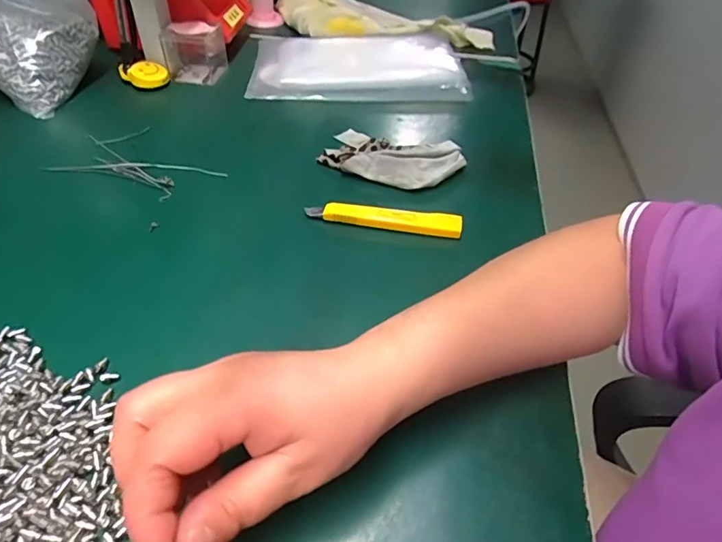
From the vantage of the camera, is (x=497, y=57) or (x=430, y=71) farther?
(x=497, y=57)

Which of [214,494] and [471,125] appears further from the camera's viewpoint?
[471,125]

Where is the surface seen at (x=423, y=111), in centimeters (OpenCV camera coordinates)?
(7.4, -18.7, 56.4)

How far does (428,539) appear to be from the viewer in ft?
0.77

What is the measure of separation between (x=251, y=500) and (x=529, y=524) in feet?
0.46

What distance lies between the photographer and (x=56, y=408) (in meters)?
0.27

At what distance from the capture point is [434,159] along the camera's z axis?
449 mm

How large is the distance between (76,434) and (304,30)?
1.962 feet

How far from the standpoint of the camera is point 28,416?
26.6cm

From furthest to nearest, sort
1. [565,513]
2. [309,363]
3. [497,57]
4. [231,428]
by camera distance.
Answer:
[497,57], [565,513], [309,363], [231,428]

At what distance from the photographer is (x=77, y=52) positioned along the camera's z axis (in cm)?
53.8

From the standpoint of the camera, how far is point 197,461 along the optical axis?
18.3 cm

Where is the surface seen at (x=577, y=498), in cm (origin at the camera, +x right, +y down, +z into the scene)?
(11.3, 11.8, 25.0)

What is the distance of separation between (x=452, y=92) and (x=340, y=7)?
26.2 cm

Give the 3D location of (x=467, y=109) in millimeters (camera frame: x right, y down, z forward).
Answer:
(121, -182, 545)

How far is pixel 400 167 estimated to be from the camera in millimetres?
437

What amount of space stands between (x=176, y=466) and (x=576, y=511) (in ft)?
0.65

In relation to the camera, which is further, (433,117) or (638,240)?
(433,117)

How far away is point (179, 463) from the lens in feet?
0.59

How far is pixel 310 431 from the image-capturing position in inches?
7.86

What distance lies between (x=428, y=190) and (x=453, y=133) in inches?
4.84

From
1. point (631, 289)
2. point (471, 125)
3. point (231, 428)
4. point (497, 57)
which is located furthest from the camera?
point (497, 57)

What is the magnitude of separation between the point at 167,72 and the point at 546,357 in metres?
0.54
